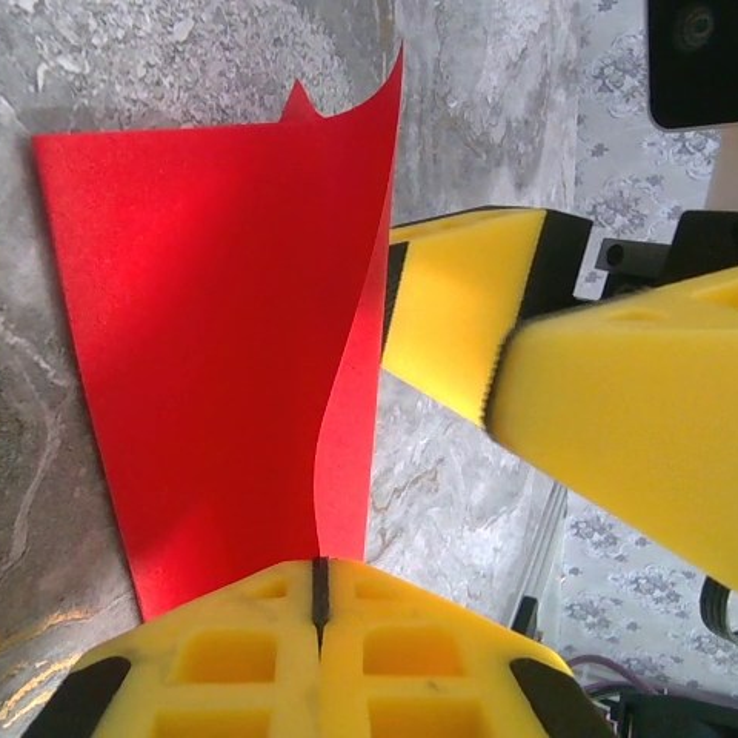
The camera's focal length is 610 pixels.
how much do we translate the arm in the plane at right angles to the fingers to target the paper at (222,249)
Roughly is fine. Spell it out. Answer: Two centimetres left, then five centimetres up
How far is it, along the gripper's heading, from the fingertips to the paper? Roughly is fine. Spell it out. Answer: Three centimetres
